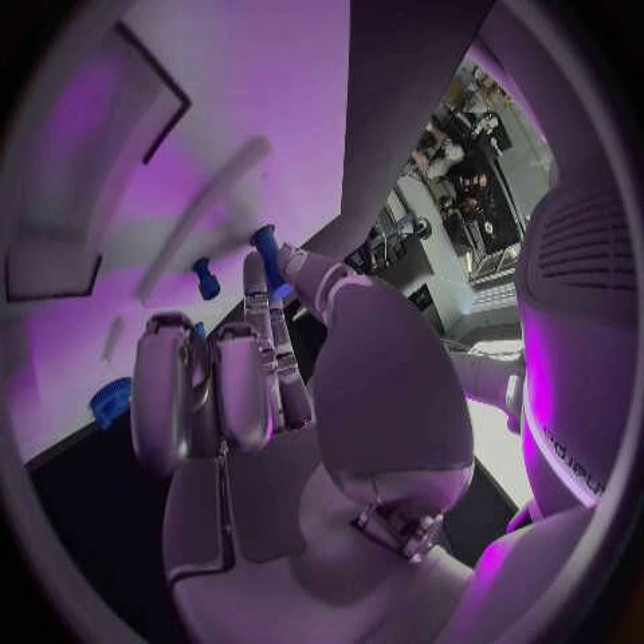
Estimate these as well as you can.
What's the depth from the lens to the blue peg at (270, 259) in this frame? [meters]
0.120

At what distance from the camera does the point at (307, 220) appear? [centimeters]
17.7

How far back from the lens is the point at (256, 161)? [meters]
0.076

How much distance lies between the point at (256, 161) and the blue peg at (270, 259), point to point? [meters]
0.054

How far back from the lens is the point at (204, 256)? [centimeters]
10.1

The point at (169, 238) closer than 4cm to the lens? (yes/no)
no

